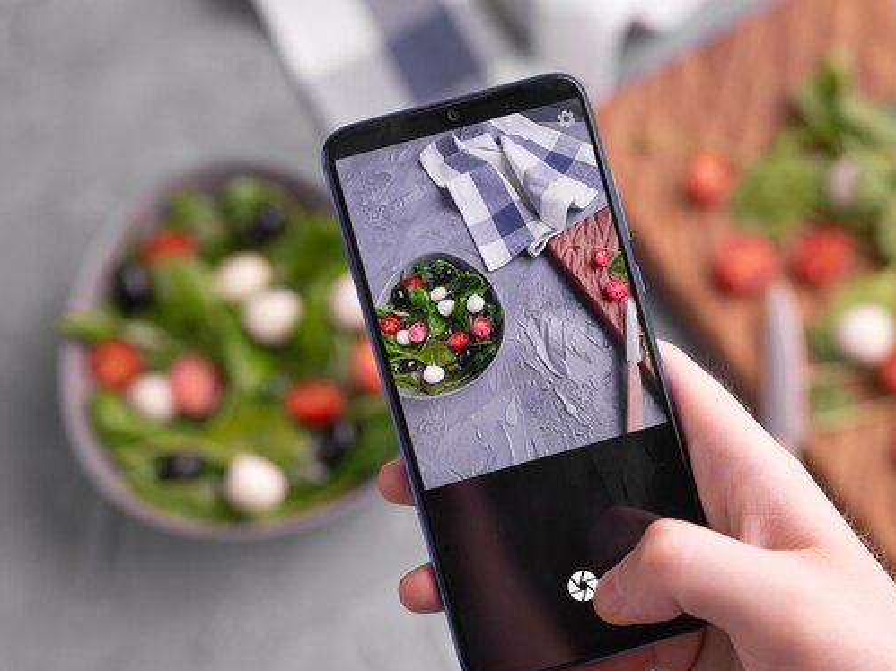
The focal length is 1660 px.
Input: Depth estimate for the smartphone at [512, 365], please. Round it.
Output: around 20in
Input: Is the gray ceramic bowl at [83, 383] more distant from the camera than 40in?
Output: no
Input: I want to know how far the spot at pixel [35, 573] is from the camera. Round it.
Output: around 28in
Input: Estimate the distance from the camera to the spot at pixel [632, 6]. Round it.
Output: around 30in
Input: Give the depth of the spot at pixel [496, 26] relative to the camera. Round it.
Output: around 31in
